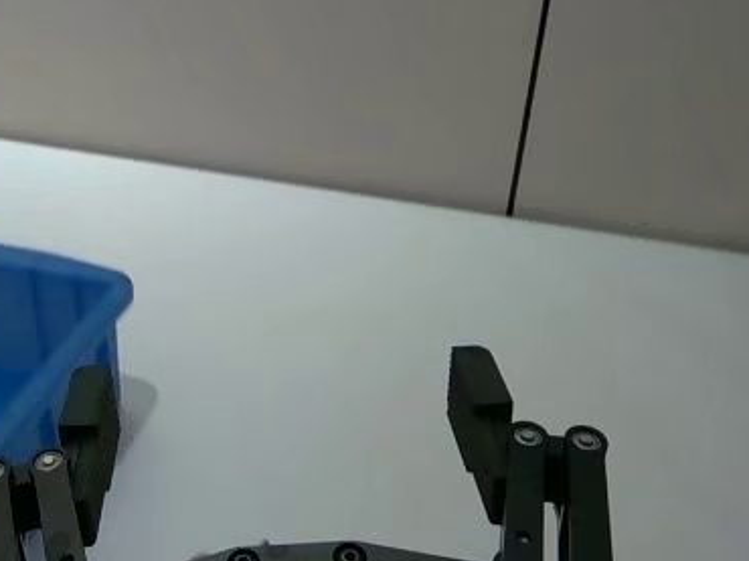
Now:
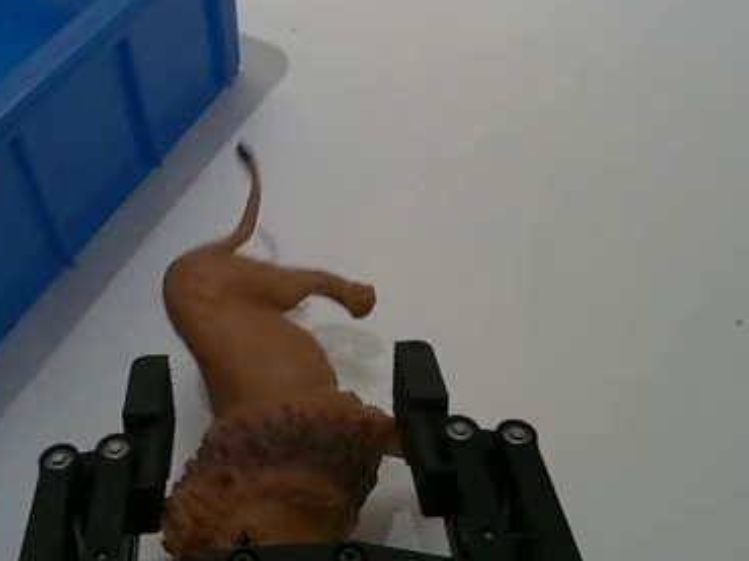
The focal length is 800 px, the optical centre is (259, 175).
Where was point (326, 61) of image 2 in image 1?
[187, 392]
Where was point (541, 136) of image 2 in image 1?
[347, 440]
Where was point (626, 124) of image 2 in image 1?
[405, 425]
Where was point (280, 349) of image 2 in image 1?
out of view
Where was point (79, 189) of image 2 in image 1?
hidden
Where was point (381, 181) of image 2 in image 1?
[236, 489]
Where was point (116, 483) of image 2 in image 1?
on the gripper
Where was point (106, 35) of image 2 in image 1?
[37, 410]
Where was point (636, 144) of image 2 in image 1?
[413, 440]
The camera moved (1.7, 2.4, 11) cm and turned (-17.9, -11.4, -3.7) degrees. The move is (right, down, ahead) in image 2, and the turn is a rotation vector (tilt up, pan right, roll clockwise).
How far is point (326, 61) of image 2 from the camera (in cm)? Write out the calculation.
In image 1: (187, 392)
Lens distortion: small
With the camera's turn undone = (187, 392) rotated by (17.9, 11.4, 3.7) degrees = (342, 137)
Parallax in y = 137 - 61 = 76 px
Pixels from centre = 137 - 175 = -38 px
Depth = (focal length * move down - pixels from centre * move ahead) / parallax = (800 * 2.4 - (-38) * 11) / 76 = (1920 - (-418)) / 76 = 2338 / 76 = 30.8 cm
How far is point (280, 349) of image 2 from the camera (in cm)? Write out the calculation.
In image 1: out of view, so can't triangulate
Depth by eye ≈ 16.8 cm
